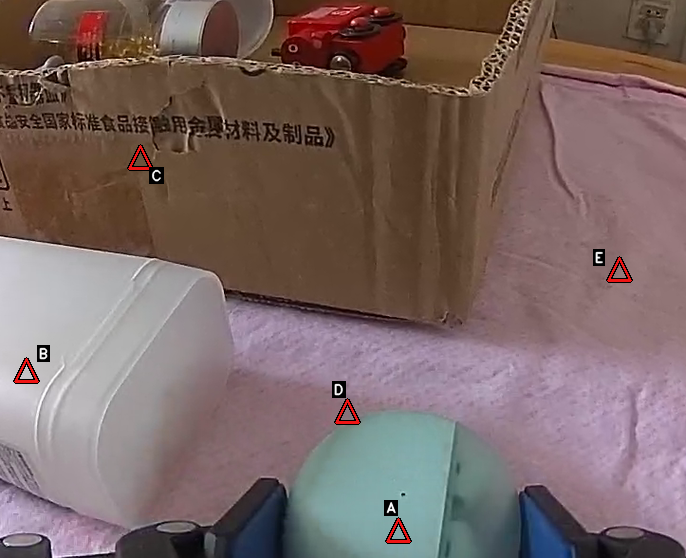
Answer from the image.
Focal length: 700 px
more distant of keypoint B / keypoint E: keypoint E
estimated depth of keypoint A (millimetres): 110
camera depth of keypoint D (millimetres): 185
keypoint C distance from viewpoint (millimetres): 193
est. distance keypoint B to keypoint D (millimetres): 83
